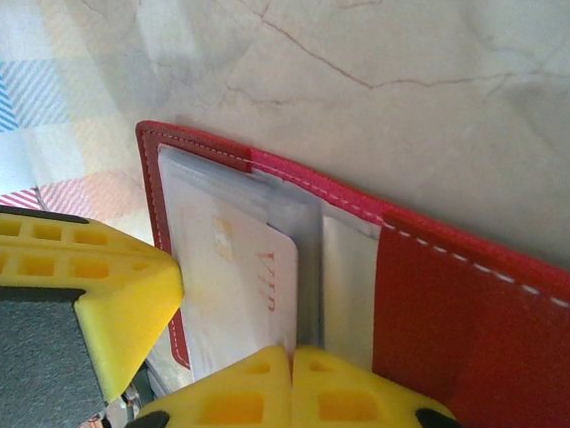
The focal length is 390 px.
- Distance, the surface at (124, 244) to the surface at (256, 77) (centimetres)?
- ~7.2 centimeters.
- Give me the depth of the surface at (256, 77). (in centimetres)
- ~8.6 centimeters.
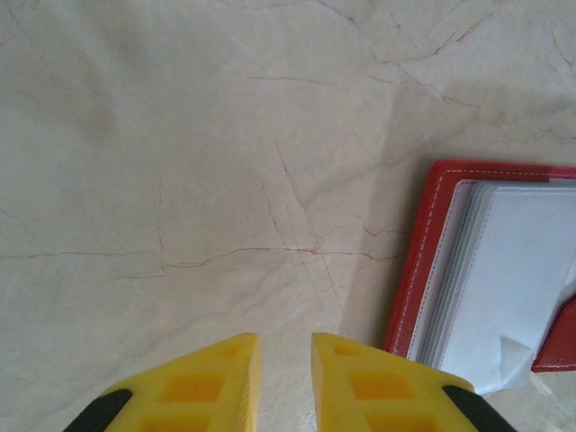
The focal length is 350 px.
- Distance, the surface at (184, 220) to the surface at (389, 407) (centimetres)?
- ~6.8 centimeters.
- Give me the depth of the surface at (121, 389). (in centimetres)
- ~6.4 centimeters.
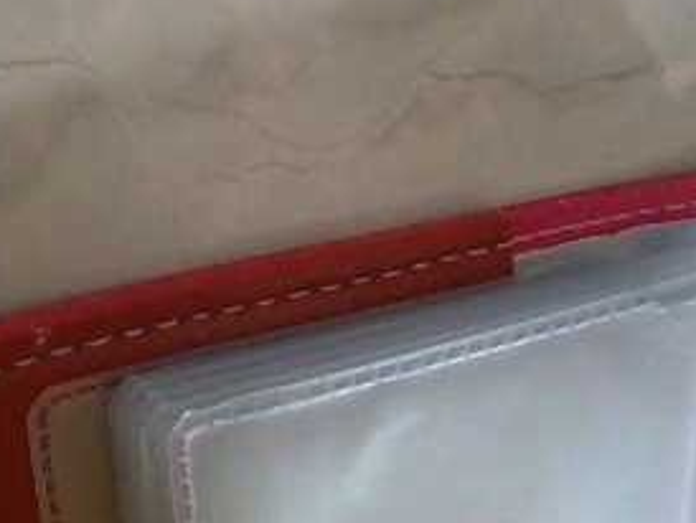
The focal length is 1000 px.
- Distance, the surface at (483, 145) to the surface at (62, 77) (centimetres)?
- ~3.9 centimeters.
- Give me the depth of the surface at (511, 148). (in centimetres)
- ~9.4 centimeters.
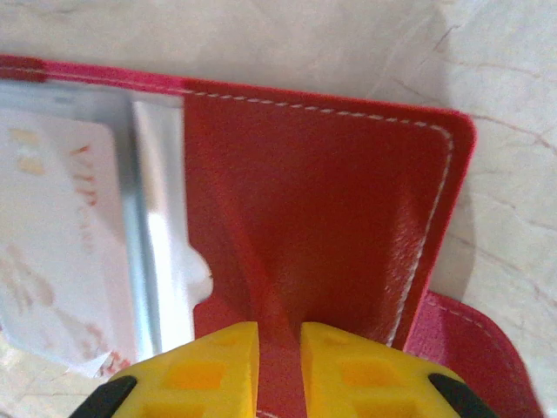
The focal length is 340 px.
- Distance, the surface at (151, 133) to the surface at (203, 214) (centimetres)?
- ~2.3 centimeters.
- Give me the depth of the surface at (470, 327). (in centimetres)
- ~8.0 centimeters.
